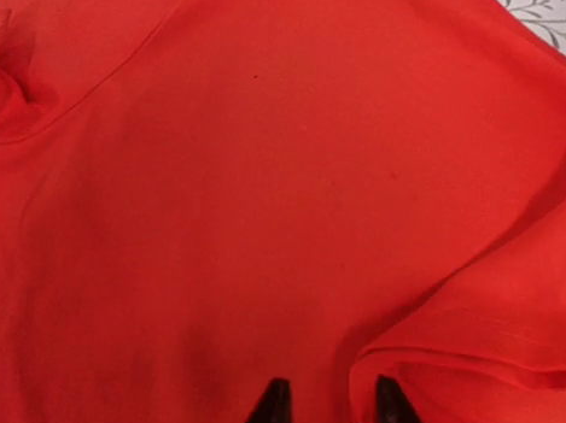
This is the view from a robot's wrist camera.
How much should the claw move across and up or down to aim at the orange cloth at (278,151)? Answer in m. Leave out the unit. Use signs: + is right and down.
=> [-0.021, -0.031]
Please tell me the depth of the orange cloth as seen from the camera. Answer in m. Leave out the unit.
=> 0.158
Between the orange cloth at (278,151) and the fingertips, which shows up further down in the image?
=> the fingertips
